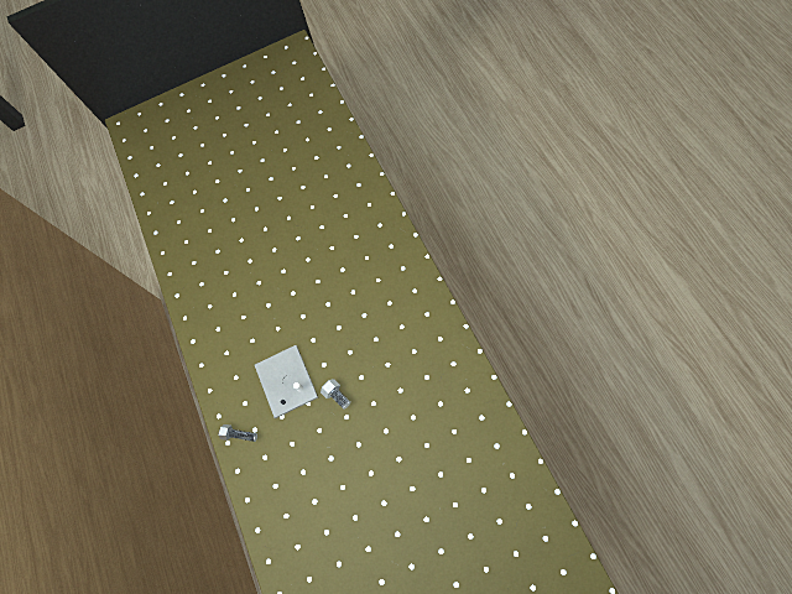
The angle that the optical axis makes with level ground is 68°.
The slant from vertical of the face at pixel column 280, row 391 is 89°.
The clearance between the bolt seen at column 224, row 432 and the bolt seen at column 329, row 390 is 14.1 cm.
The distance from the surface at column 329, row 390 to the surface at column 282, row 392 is 10.0 cm.
